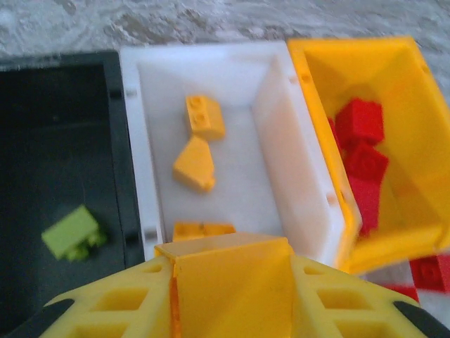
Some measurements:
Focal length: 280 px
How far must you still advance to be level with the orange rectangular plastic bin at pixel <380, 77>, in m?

0.207 m.

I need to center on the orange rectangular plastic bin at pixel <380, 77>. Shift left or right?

Right.

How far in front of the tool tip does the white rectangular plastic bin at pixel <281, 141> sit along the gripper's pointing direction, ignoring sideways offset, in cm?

14.0 cm.

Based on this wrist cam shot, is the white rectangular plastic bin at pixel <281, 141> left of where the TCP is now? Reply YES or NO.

NO.

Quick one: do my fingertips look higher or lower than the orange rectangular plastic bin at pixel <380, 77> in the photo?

Lower.

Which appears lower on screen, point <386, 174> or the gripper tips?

The gripper tips.

